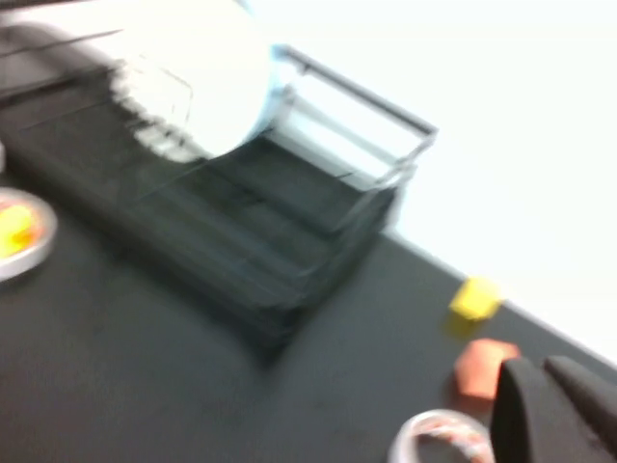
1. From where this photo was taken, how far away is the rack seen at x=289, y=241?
0.650 metres from the camera.
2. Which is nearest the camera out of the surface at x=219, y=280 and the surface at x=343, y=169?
The surface at x=219, y=280 is in front.
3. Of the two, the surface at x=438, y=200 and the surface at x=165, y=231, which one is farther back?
The surface at x=438, y=200 sits farther back.
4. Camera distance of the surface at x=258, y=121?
Somewhere near 0.668 metres.
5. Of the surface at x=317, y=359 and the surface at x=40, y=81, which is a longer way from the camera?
The farther one is the surface at x=40, y=81.
